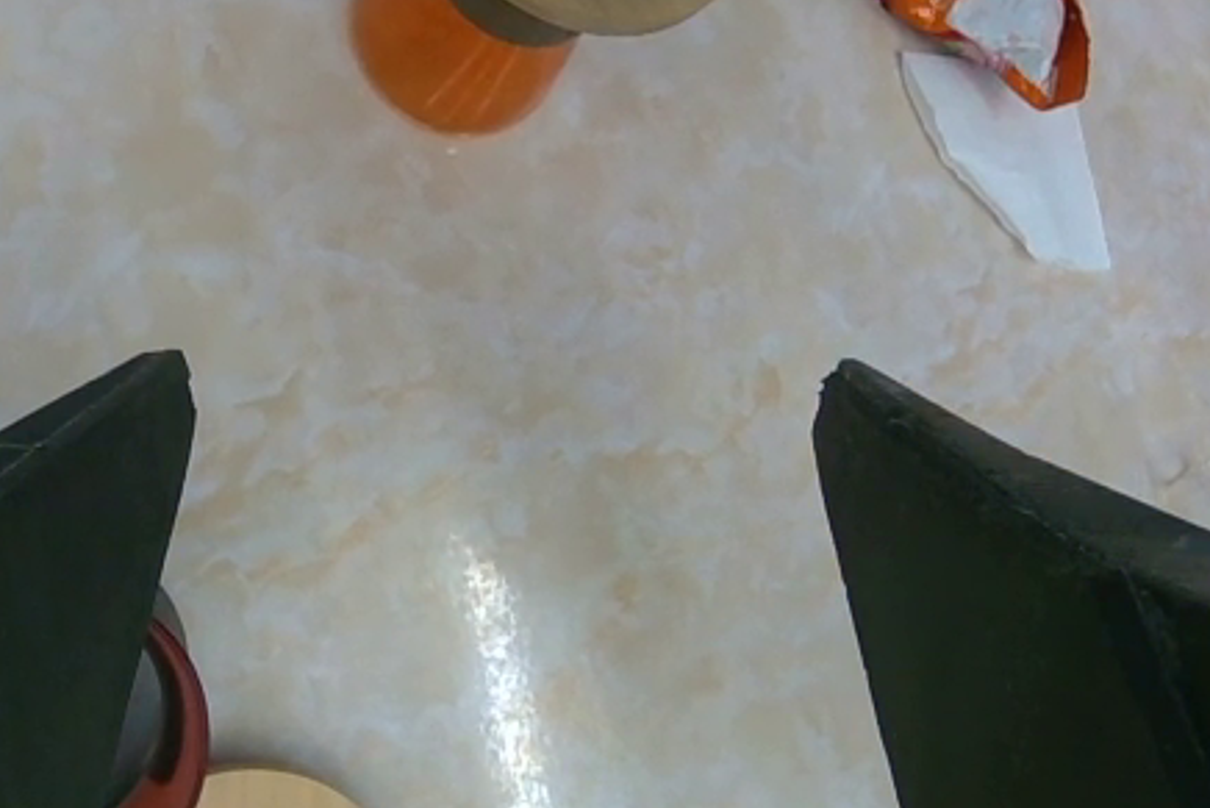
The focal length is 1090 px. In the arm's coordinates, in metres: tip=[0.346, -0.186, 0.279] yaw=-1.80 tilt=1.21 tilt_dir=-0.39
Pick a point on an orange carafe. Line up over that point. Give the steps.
Orange carafe: pixel (453, 54)
Spot straight below the gripper: (220, 513)
Error right in the picture ≈ 0.063 m
Error up in the picture ≈ 0.162 m
Picture right, in the arm's axes = (cos(yaw), sin(yaw)) = (cos(-1.80), sin(-1.80)) = (-0.227, -0.974)
Picture up, in the arm's axes = (-sin(yaw), cos(yaw)) = (0.974, -0.227)
Move = error right × picture right + error up × picture up = 0.063 × (-0.227, -0.974) + 0.162 × (0.974, -0.227) = (0.143, -0.098) m
Goal = tip + move = (0.346, -0.186) + (0.143, -0.098) = (0.489, -0.284) m
Length of the move = √(0.143² + (-0.098)²) = 0.173 m
Already lined up (within 0.02 m)? 0.173 ≥ 0.02, so no
